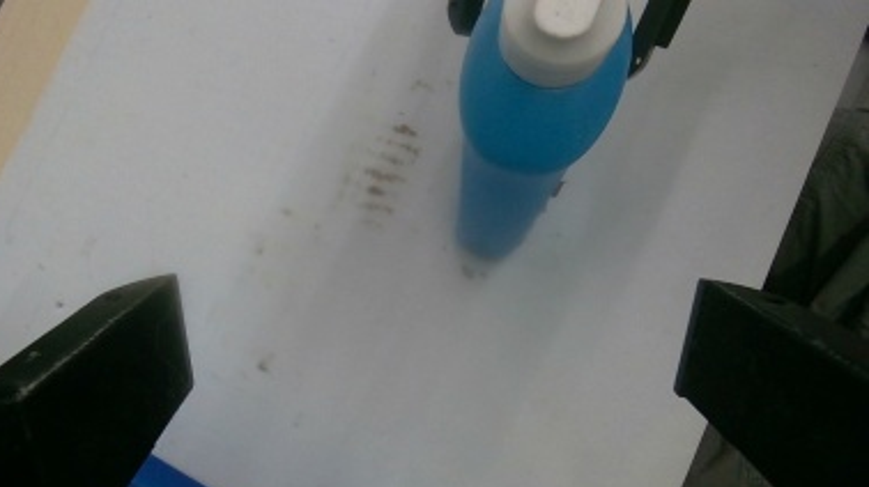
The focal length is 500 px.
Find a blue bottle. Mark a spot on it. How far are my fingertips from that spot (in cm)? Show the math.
Where the fingertips would meet: at (424, 309), depth ≈ 11.4 cm
Blue bottle: at (548, 53), depth ≈ 13.2 cm
Forward = object depth - fingertip depth = 13.2 - 11.4 = 1.8 cm
Right of the fingertips ≈ 3.4 cm
Down from the fingertips ≈ -6.6 cm
Total distance = sqrt(forward^2 + right^2 + down^2) = sqrt(1.8^2 + 3.4^2 + (-6.6)^2) = 7.6 cm
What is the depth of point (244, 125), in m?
0.346
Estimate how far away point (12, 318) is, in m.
0.349
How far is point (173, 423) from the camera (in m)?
0.326
